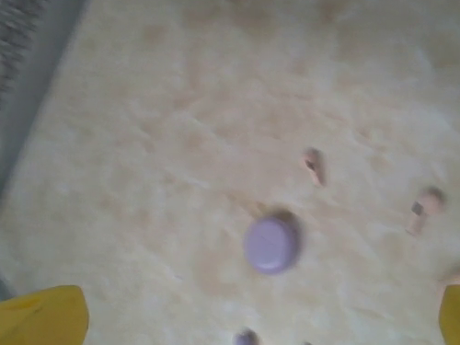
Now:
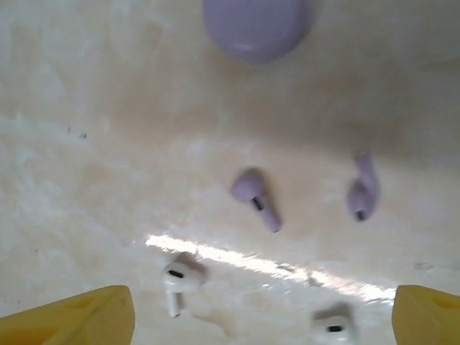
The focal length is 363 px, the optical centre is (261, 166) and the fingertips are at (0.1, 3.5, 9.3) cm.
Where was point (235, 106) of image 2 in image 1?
[252, 290]
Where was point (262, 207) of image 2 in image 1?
out of view
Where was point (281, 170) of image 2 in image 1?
[265, 338]
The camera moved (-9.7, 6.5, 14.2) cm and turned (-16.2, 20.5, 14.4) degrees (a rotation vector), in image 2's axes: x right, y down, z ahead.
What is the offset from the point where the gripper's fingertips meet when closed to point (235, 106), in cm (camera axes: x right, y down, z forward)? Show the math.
Same point in image 1: (252, 290)
Lens distortion: small
Without the rotation = (252, 290) rotated by (16.2, -20.5, -14.4) degrees = (140, 202)
Disparity in y = 202 - 106 = 96 px
Pixels from centre = 202 - 166 = 36 px
Depth = (focal length * move down - pixels from centre * move ahead) / disparity = (363 * 6.5 - 36 * 14.2) / 96 = (2359.5 - 511.2) / 96 = 1848.3 / 96 = 19.3 cm
Right of the camera = (x - centre x) * depth / focal length = (235 - 261) * 19.3 / 363 = -1.4 cm
Down from the camera = (y - centre y) * depth / focal length = (106 - 166) * 19.3 / 363 = -3.2 cm
Offset = (right, down, depth) - fingertips = (-1.4, -3.2, 19.3) - (0.1, 3.5, 9.3) = (-1.5, -6.7, 10.0) cm
Is that point where the fingertips would close? no
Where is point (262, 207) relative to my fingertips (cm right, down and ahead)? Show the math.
Same point in image 1: out of view, so can't triangulate
Depth ≈ 17.9 cm
Right of the camera = (x - centre x) * depth / focal length = (262 - 261) * 17.9 / 363 = 0.0 cm
Down from the camera = (y - centre y) * depth / focal length = (207 - 166) * 17.9 / 363 = 2.0 cm
Offset = (right, down, depth) - fingertips = (0.0, 2.0, 17.9) - (0.1, 3.5, 9.3) = (-0.1, -1.5, 8.6) cm
Is that point where the fingertips would close? no
